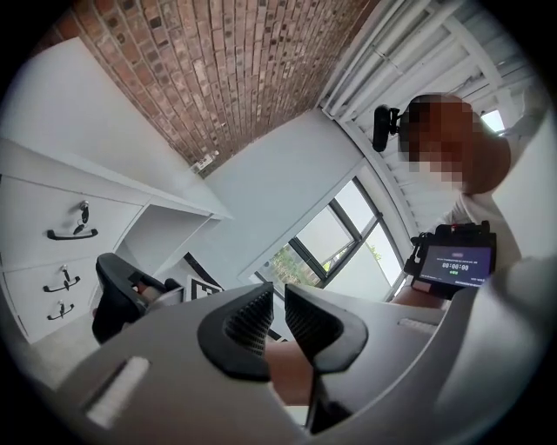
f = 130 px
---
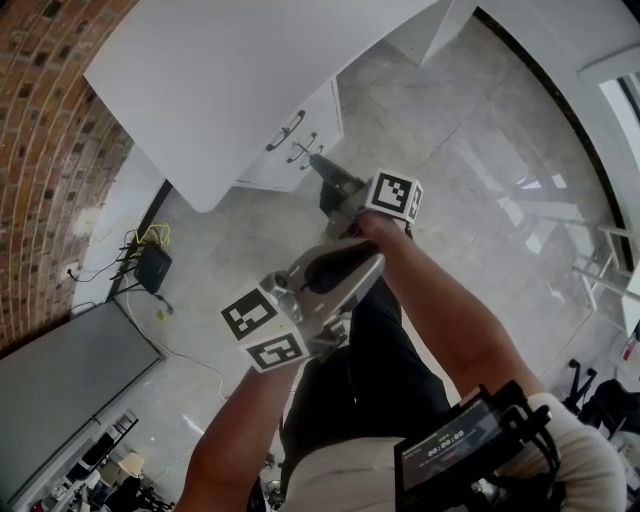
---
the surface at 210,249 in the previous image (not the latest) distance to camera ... 4.3 ft.
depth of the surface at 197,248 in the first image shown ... 4.2 ft.
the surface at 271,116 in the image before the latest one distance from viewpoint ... 3.8 ft.
